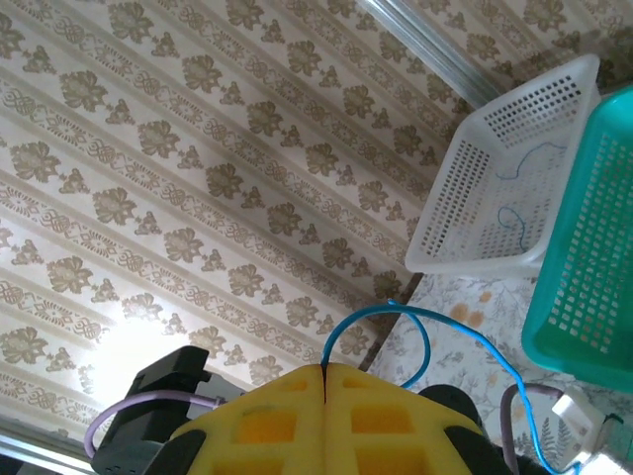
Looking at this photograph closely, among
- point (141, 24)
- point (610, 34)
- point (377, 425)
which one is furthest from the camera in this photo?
point (141, 24)

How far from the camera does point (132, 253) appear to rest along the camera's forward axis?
2.259 ft

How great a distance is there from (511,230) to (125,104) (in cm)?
68.5

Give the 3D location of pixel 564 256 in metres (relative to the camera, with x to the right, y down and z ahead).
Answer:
(0.267, 0.021, 0.417)

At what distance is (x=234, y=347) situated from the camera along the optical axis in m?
0.76

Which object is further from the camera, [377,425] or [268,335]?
[268,335]

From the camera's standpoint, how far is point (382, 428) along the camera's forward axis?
70 mm

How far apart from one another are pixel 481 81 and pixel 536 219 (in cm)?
38.0

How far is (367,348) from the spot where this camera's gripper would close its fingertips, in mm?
788

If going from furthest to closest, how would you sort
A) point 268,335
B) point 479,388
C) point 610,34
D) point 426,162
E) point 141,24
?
point 426,162
point 268,335
point 141,24
point 610,34
point 479,388

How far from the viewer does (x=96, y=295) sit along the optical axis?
2.227 feet

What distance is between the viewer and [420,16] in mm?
755

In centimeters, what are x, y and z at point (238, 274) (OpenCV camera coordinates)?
(-15.6, 7.2, 75.0)

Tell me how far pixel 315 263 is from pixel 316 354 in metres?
0.20

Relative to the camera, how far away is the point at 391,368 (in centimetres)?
70.9

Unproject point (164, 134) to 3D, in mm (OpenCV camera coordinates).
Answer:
(-275, -183, 683)

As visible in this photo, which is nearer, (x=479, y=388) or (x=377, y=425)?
(x=377, y=425)

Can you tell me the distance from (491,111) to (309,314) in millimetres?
524

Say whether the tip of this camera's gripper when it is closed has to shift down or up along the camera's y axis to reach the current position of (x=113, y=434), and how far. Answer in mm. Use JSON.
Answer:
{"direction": "down", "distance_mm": 143}

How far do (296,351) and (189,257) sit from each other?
290 millimetres

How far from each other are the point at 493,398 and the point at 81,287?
0.68 metres

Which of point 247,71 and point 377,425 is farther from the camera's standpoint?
point 247,71

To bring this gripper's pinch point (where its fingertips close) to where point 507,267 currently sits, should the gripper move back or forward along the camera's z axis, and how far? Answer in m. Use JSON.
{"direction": "forward", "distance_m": 0.377}

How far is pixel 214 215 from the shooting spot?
72.4cm

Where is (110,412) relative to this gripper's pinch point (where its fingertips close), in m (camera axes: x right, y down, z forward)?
(-0.198, 0.129, 0.267)

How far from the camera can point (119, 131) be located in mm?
661

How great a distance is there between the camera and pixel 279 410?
7.0 cm
